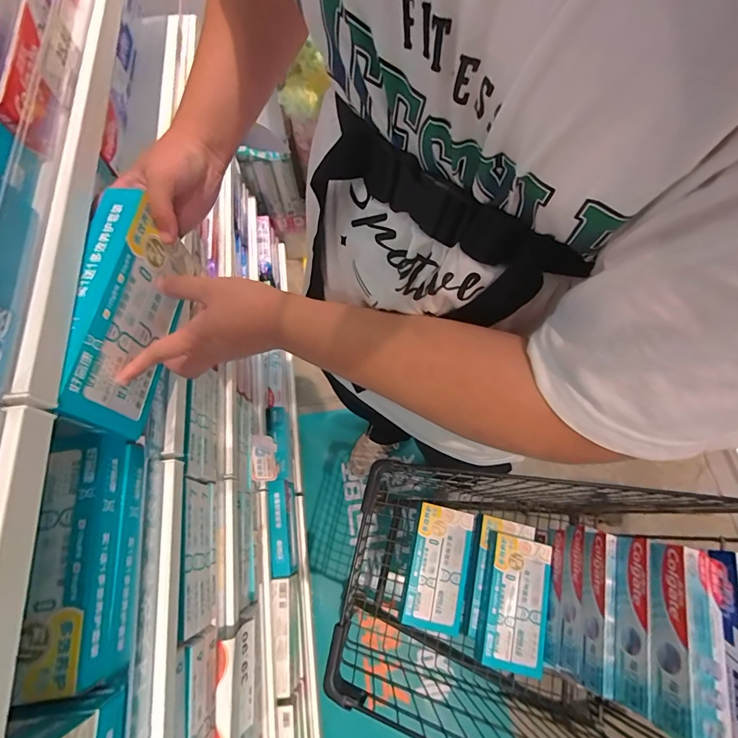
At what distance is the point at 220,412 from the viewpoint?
0.715 meters

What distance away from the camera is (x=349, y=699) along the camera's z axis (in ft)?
1.657

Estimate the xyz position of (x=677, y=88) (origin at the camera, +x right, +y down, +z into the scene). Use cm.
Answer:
(10.1, -9.2, 13.0)

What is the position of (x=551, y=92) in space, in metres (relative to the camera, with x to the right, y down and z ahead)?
(0.072, -0.109, 0.155)

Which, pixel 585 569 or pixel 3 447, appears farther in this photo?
pixel 585 569

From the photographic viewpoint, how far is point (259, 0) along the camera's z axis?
14.79 inches

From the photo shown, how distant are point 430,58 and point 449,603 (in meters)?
0.834

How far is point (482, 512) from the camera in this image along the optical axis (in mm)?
868

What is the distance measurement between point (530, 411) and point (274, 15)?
0.441 meters

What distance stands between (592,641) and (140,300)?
2.600 feet

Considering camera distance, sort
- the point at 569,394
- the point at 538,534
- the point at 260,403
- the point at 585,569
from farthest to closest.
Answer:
the point at 260,403 → the point at 538,534 → the point at 585,569 → the point at 569,394

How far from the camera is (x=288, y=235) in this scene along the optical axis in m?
1.520

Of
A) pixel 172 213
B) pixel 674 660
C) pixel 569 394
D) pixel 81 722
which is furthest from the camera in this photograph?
pixel 674 660

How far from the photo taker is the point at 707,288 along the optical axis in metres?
0.155

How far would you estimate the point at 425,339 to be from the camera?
0.281 m

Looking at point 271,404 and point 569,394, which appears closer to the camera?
point 569,394

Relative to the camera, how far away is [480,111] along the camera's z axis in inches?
7.54

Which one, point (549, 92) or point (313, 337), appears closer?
point (549, 92)

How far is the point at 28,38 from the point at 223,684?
752mm

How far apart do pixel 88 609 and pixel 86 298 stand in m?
0.277

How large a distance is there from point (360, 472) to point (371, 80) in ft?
3.801

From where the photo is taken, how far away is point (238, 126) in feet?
1.398

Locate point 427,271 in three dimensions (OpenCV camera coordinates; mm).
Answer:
(41, -70, 281)
